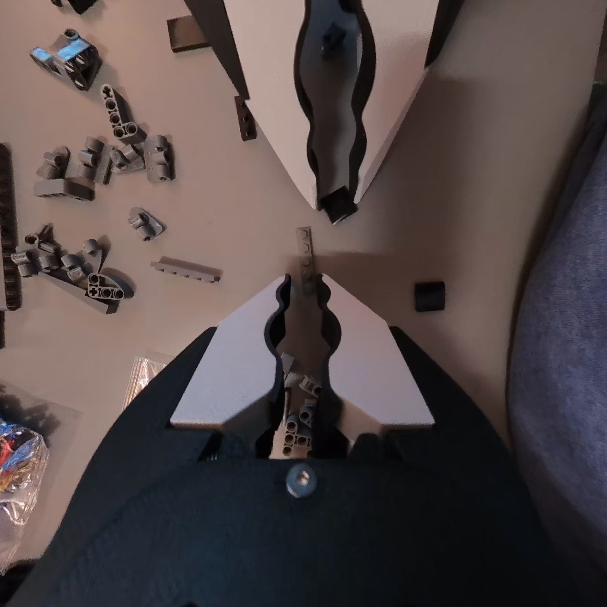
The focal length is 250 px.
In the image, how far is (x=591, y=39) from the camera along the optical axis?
141 mm

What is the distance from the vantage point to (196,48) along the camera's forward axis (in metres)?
0.151

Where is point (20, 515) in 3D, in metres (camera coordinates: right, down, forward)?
(-0.186, 0.140, 0.168)

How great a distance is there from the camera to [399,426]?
6.2 cm

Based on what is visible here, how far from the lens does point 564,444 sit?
124 millimetres

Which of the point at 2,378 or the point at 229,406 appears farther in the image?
the point at 2,378

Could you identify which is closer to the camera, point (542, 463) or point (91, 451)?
point (542, 463)

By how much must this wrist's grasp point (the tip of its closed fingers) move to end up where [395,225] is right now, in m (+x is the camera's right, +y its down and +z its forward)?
(0.055, -0.031, 0.002)

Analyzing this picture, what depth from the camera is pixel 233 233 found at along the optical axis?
15.8cm

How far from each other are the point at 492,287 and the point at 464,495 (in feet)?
0.459

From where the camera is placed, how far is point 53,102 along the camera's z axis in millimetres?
157

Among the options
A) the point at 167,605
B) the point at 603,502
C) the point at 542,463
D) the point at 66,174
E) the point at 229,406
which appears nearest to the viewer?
the point at 167,605

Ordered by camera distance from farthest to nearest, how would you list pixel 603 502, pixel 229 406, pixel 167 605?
1. pixel 603 502
2. pixel 229 406
3. pixel 167 605

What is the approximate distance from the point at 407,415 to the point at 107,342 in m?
0.185

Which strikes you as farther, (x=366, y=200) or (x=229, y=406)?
(x=366, y=200)

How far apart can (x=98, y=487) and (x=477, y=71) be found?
0.239m

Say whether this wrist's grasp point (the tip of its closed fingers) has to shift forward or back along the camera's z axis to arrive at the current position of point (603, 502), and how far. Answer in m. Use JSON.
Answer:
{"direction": "back", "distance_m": 0.037}

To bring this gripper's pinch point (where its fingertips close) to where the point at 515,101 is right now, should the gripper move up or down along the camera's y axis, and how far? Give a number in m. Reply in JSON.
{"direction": "up", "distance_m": 0.099}

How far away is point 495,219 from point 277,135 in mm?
133

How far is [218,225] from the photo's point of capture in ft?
0.520

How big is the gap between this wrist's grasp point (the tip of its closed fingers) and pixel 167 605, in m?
0.131

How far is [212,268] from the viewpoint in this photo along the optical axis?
0.161m

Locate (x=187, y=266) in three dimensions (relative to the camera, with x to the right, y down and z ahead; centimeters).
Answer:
(-7.4, -2.3, 16.1)

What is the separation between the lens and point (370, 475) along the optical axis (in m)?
0.050

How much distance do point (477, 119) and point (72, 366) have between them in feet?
0.964

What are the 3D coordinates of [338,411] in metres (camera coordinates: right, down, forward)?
(0.010, 0.030, 0.070)

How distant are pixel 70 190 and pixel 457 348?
24.9cm
